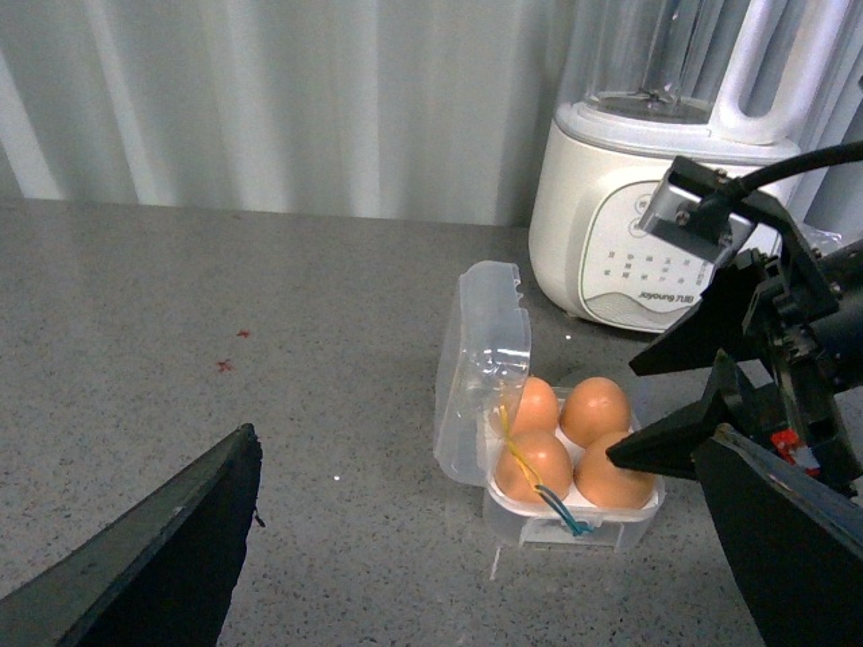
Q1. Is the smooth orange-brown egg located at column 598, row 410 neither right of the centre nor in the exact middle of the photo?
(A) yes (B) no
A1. B

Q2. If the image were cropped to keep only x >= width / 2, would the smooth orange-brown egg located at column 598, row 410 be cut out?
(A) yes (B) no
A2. B

